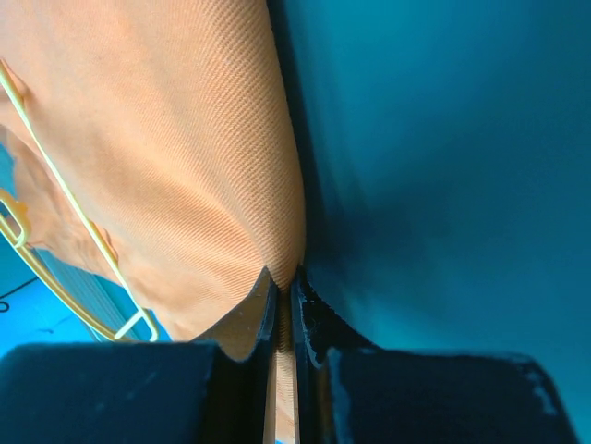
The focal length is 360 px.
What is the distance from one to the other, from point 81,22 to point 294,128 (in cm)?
11.7

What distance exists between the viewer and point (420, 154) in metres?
0.094

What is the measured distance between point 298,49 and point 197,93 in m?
0.037

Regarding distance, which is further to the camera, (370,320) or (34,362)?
(370,320)

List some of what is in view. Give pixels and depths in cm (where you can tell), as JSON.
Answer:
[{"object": "fabric", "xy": [167, 139], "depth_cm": 15.5}, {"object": "hanger", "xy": [65, 194]}]

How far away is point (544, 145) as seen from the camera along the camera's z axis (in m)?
0.074

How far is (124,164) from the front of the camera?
194 millimetres

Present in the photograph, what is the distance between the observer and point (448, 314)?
11.3 centimetres

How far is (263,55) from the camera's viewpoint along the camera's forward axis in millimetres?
105

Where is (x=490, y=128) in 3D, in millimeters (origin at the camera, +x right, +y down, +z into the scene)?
(43, -21, 79)

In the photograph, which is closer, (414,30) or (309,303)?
(414,30)

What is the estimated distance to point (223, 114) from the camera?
4.48 inches

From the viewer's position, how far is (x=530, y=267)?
88mm

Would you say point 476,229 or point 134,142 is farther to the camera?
point 134,142

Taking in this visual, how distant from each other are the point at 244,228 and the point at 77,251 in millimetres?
315

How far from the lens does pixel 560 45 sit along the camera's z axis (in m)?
0.065

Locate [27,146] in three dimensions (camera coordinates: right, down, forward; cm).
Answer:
(-24.3, -7.1, 32.4)

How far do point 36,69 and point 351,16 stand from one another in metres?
0.218
